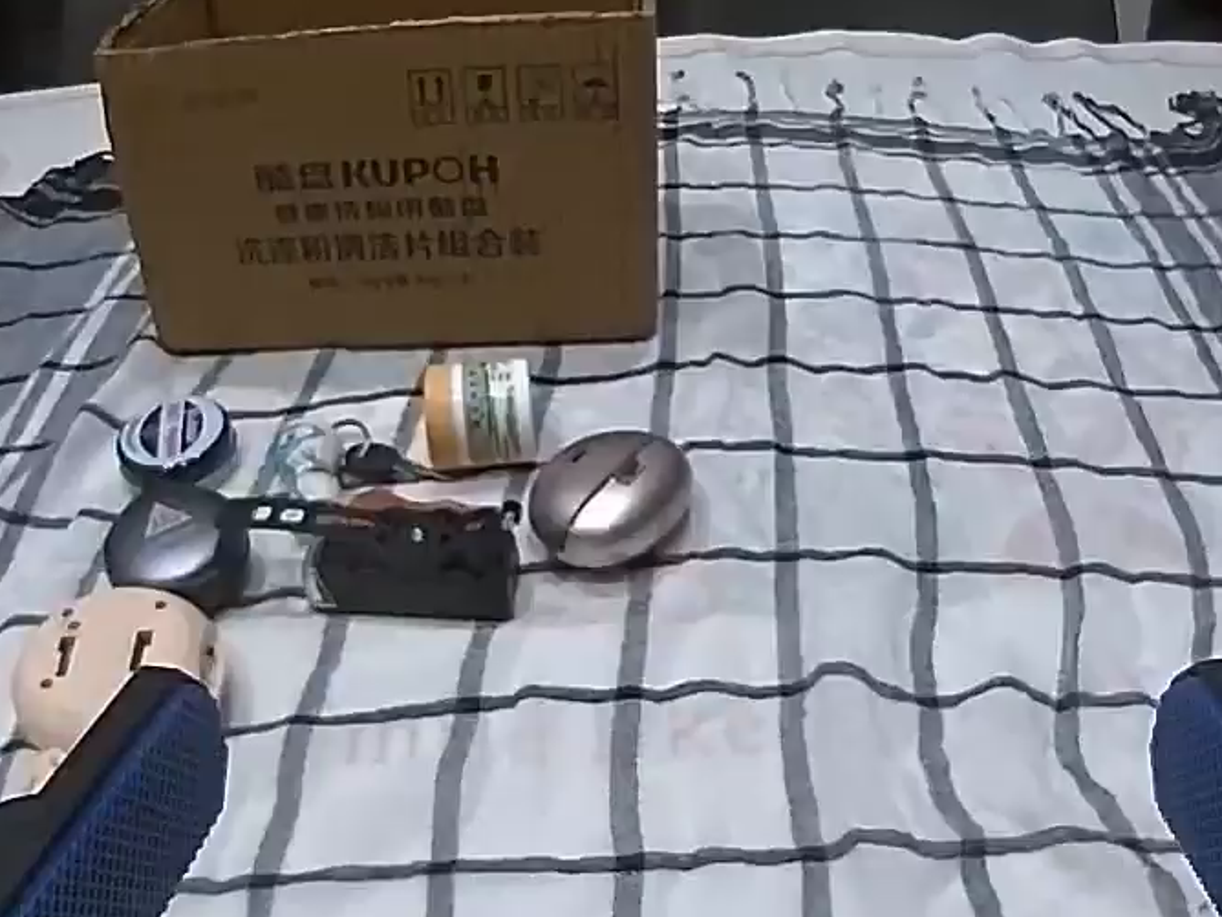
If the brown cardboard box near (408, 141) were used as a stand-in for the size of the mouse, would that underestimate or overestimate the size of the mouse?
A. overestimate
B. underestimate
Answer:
A
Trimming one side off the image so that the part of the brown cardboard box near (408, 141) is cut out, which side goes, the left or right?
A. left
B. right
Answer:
A
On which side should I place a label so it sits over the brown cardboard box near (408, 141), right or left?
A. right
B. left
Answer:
B
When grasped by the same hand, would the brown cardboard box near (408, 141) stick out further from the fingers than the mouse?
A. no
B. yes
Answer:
B
